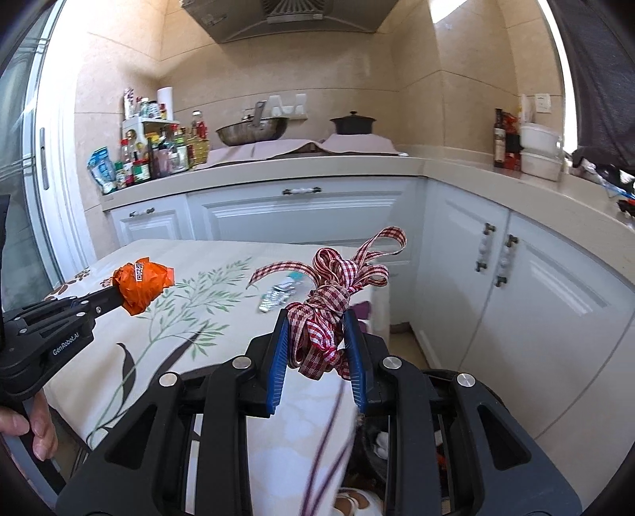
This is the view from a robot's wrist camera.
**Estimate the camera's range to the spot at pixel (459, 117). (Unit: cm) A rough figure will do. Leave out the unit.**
70

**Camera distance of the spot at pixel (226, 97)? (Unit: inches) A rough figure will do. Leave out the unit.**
41

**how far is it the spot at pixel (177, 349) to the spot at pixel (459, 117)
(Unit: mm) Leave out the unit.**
1057

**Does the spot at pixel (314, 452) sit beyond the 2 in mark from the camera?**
yes

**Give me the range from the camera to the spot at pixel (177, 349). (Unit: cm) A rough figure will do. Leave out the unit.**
26

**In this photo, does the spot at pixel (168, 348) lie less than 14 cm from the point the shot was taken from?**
no

